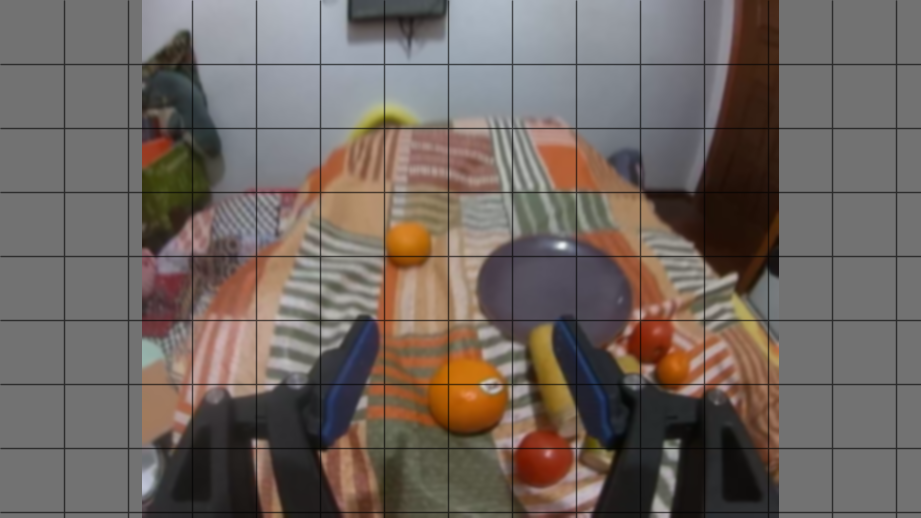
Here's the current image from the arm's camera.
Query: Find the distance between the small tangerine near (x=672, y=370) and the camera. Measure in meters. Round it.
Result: 0.24
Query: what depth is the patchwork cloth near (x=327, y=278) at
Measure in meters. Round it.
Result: 0.35
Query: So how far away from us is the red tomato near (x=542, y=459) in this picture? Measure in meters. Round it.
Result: 0.18
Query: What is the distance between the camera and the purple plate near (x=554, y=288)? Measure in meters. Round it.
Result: 0.37
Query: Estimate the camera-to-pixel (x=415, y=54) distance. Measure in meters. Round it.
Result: 1.08
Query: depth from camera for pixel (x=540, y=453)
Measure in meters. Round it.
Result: 0.18
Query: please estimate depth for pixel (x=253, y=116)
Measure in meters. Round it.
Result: 1.07
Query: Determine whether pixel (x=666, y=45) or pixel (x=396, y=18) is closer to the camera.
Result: pixel (x=396, y=18)
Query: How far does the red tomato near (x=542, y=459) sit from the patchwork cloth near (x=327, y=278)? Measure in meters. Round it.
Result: 0.30
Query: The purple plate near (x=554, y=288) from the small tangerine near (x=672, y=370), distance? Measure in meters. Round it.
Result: 0.18
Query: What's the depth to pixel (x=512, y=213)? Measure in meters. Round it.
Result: 0.52
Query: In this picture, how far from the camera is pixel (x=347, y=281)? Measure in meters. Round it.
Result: 0.37
